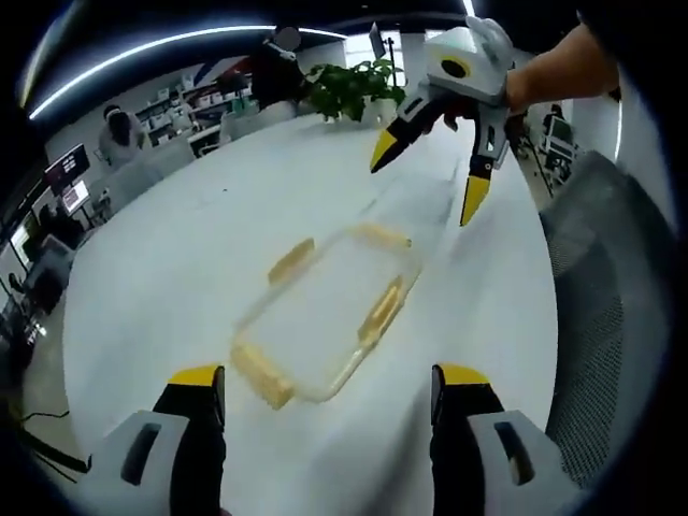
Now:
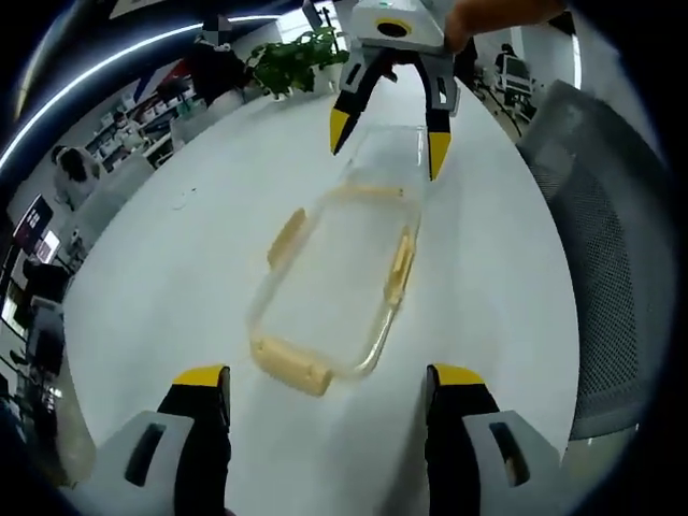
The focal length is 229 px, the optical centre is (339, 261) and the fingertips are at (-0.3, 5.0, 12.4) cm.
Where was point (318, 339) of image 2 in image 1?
[291, 358]
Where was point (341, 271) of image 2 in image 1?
[329, 304]
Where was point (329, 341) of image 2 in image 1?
[300, 363]
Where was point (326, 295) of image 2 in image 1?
[309, 322]
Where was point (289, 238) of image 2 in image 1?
[293, 263]
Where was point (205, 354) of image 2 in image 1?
[192, 345]
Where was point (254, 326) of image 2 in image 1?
[239, 332]
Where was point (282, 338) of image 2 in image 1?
[261, 348]
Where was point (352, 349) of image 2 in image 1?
[317, 375]
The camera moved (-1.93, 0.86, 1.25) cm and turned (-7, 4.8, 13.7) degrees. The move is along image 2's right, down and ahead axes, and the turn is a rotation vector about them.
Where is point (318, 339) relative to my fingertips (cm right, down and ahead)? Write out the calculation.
In image 1: (291, 358)
Lens distortion: small
With the camera's turn undone = (291, 358) rotated by (7, -4.8, -13.7) degrees = (294, 338)
Parallax in x = 294 - 318 = -24 px
Pixels from centre = 294 - 339 = -45 px
Depth = (focal length * move right - pixels from centre * move ahead) / parallax = (229 * (-1.93) - (-45) * 1.25) / (-24) = (-441.97 - (-56.25)) / (-24) = -385.72 / (-24) = 16.1 cm
Right of the camera ~ -1.5 cm
Down from the camera ~ 5.7 cm
Offset = (right, down, depth) - fingertips = (-1.5, 5.7, 16.1) - (-0.3, 5.0, 12.4) = (-1.2, 0.7, 3.7) cm
Between the fingers? no
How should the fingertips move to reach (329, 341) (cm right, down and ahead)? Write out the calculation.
In image 1: (300, 363)
Lens distortion: small
With the camera's turn undone = (300, 363) rotated by (7, -4.8, -13.7) degrees = (304, 341)
Parallax in x = 304 - 329 = -25 px
Pixels from centre = 304 - 339 = -35 px
Depth = (focal length * move right - pixels from centre * move ahead) / parallax = (229 * (-1.93) - (-35) * 1.25) / (-25) = (-441.97 - (-43.75)) / (-25) = -398.22 / (-25) = 15.9 cm
Right of the camera ~ -0.7 cm
Down from the camera ~ 5.8 cm
Offset = (right, down, depth) - fingertips = (-0.7, 5.8, 15.9) - (-0.3, 5.0, 12.4) = (-0.4, 0.8, 3.5) cm
Between the fingers? no
